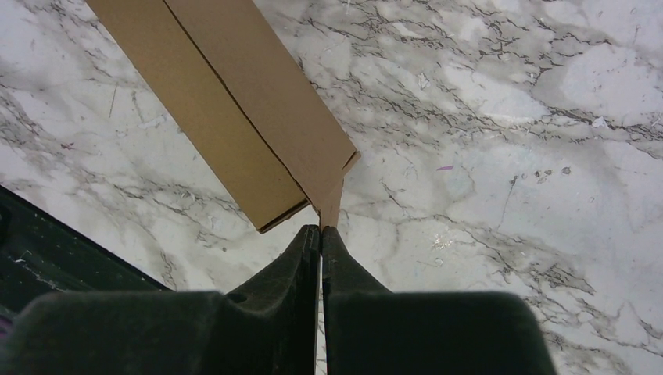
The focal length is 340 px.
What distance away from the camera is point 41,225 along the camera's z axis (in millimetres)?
332

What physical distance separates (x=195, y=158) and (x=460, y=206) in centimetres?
21.9

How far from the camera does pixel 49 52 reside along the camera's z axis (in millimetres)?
284

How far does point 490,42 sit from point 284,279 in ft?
0.732

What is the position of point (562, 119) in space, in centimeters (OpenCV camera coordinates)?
(15.9, -4.9, 23.3)

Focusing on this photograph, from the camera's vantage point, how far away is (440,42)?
0.234m

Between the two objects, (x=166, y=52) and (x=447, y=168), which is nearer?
(x=166, y=52)

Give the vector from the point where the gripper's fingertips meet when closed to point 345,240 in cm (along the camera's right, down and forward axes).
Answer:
(1.5, 2.3, 13.2)

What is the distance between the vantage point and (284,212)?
18.0cm

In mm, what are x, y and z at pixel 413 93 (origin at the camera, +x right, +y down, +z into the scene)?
(58, -70, 245)

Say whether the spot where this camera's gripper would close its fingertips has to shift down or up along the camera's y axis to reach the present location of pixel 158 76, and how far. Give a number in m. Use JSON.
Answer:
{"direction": "up", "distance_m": 0.077}

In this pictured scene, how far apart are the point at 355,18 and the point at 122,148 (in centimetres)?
22.5

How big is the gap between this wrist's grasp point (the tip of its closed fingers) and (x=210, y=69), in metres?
0.096

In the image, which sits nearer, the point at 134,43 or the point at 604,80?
the point at 134,43

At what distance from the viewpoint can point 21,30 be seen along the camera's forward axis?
0.283 meters

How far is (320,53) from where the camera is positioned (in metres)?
0.249

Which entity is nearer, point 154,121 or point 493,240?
point 493,240

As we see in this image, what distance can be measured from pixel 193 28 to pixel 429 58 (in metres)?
0.158

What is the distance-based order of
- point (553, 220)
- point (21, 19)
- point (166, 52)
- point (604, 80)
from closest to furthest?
point (166, 52), point (604, 80), point (553, 220), point (21, 19)

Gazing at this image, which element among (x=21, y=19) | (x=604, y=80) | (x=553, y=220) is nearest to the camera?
(x=604, y=80)

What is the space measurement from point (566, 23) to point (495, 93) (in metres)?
0.059

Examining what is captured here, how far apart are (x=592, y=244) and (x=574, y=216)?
26 millimetres

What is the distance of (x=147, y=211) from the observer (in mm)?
307

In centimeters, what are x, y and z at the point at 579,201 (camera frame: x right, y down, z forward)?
(17.9, 0.9, 24.4)

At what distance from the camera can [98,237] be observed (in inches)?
12.72

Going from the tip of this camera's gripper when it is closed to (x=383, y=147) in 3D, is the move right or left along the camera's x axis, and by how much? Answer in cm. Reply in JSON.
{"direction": "right", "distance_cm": 4.3}

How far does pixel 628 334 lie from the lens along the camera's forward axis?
26.2cm
